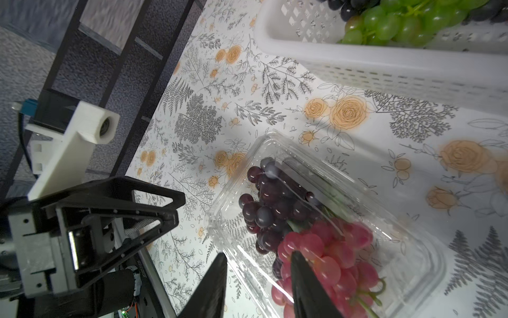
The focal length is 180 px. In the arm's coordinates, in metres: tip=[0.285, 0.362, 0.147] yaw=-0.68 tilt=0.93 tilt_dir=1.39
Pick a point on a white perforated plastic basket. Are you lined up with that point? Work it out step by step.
White perforated plastic basket: pixel (456, 73)
Going straight down, the gripper lands at: (297, 249)
Gap right in the picture ~ 0.102 m
Gap up in the picture ~ 0.087 m
Picture right, in the arm's axes = (cos(yaw), sin(yaw)) = (cos(-0.68), sin(-0.68)) = (0.778, -0.629)
Picture up, in the arm's axes = (-sin(yaw), cos(yaw)) = (0.629, 0.778)
Move = gap right * picture right + gap up * picture up = 0.102 * (0.778, -0.629) + 0.087 * (0.629, 0.778) = (0.134, 0.004) m
Target = tip + move = (0.285, 0.362) + (0.134, 0.004) = (0.419, 0.366) m
Length of the move = sqrt(0.134**2 + 0.004**2) = 0.134 m
Lined up (within 0.02 m)? 0.134 >= 0.02, so no
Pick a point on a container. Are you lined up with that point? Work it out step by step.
Container: pixel (403, 253)
Going straight down, the gripper lands at: (297, 249)
Gap right in the picture ~ 0.073 m
Gap up in the picture ~ -0.005 m
Picture right, in the arm's axes = (cos(yaw), sin(yaw)) = (cos(-0.68), sin(-0.68)) = (0.778, -0.629)
Picture up, in the arm's axes = (-sin(yaw), cos(yaw)) = (0.629, 0.778)
Move = gap right * picture right + gap up * picture up = 0.073 * (0.778, -0.629) + (-0.005) * (0.629, 0.778) = (0.054, -0.050) m
Target = tip + move = (0.285, 0.362) + (0.054, -0.050) = (0.339, 0.312) m
Length of the move = sqrt(0.054**2 + (-0.050)**2) = 0.074 m
Lined up (within 0.02 m)? 0.074 >= 0.02, so no
